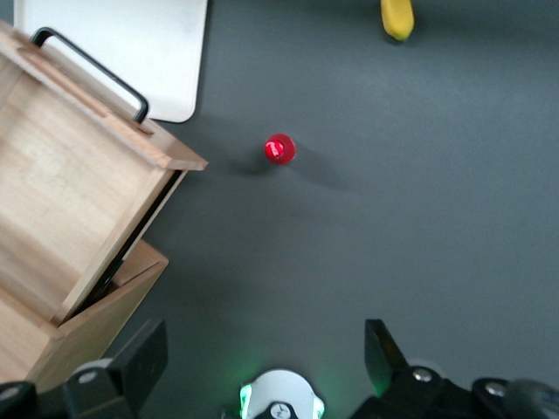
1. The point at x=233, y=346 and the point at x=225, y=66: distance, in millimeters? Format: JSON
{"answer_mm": 593}
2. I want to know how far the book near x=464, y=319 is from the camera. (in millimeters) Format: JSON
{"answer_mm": null}
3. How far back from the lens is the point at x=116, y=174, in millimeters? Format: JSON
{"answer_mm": 426}
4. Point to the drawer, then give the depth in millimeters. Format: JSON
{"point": [62, 175], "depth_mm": 436}
